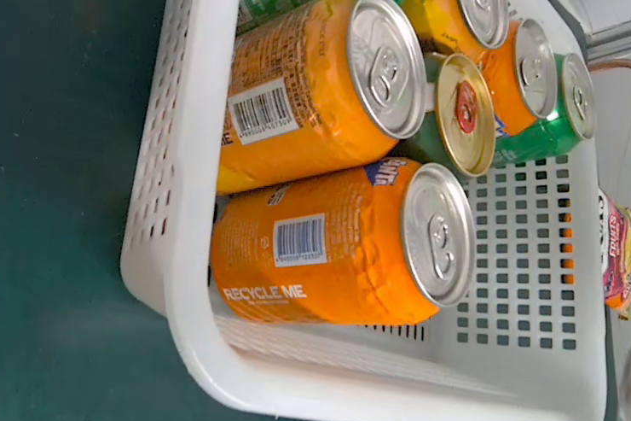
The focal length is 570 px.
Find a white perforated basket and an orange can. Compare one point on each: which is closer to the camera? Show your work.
White perforated basket: at (500, 370), depth ≈ 39.5 cm
Orange can: at (342, 248), depth ≈ 22.3 cm
Compare the depths: 22.3 < 39.5
Answer: orange can
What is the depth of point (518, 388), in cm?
38.4
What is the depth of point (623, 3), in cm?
75.8
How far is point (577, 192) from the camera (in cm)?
39.6
